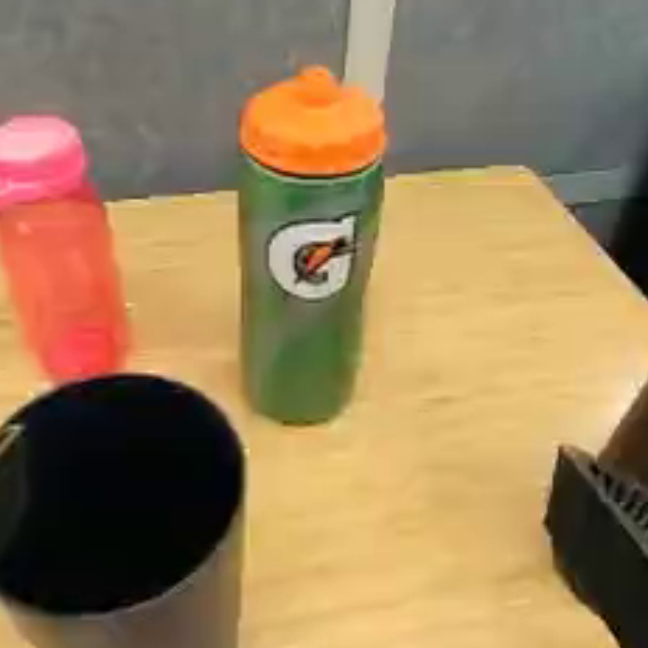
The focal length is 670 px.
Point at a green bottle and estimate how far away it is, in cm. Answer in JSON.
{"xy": [312, 130], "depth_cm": 30.7}
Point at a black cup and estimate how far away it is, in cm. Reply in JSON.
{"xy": [122, 570], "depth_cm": 30.4}
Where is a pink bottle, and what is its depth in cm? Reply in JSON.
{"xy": [51, 228], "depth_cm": 37.3}
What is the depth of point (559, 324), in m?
0.516
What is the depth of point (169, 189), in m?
0.657
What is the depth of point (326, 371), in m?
0.404
